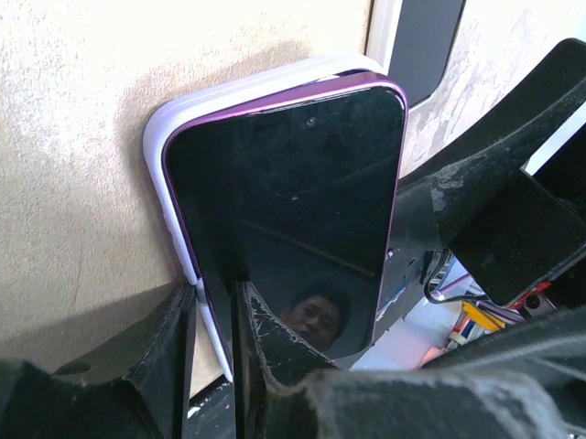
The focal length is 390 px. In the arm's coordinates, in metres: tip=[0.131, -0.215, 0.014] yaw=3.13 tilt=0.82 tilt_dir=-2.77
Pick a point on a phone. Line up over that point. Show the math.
Phone: at (201, 191)
Where the gripper would land: (215, 289)
Error right in the image ~ -0.009 m
Error up in the image ~ 0.046 m
Image right, in the arm's axes = (cos(yaw), sin(yaw)) = (cos(3.13), sin(3.13)) = (-1.000, 0.012)
Image up, in the arm's axes = (-sin(yaw), cos(yaw)) = (-0.012, -1.000)
Move = error right * image right + error up * image up = -0.009 * (-1.000, 0.012) + 0.046 * (-0.012, -1.000) = (0.008, -0.046) m
Goal = tip + move = (0.131, -0.215) + (0.008, -0.046) = (0.139, -0.261) m
Distance to move = sqrt(0.008**2 + (-0.046)**2) = 0.047 m
Lined up already (within 0.02 m)? 0.047 >= 0.02, so no
